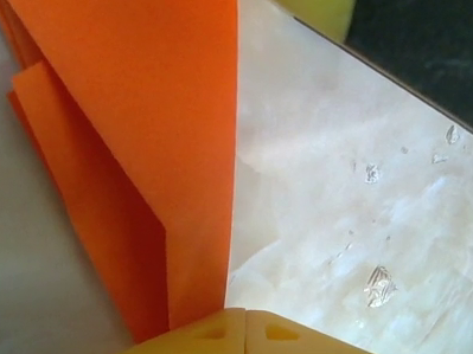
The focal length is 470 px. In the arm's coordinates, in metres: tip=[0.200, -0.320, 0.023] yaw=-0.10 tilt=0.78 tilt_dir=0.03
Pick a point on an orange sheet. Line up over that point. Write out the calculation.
Orange sheet: at (129, 15)
Where the gripper would land: (211, 308)
Gap right in the picture ≈ -0.015 m
Gap up in the picture ≈ 0.061 m
Picture right, in the arm's axes = (cos(yaw), sin(yaw)) = (cos(-0.10), sin(-0.10)) = (0.995, -0.100)
Picture up, in the arm's axes = (-sin(yaw), cos(yaw)) = (0.100, 0.995)
Move = gap right × picture right + gap up × picture up = -0.015 × (0.995, -0.100) + 0.061 × (0.100, 0.995) = (-0.009, 0.062) m
Goal = tip + move = (0.200, -0.320) + (-0.009, 0.062) = (0.191, -0.258) m
Length of the move = √((-0.009)² + 0.062²) = 0.063 m
Lined up already (within 0.02 m)? 0.063 ≥ 0.02, so no
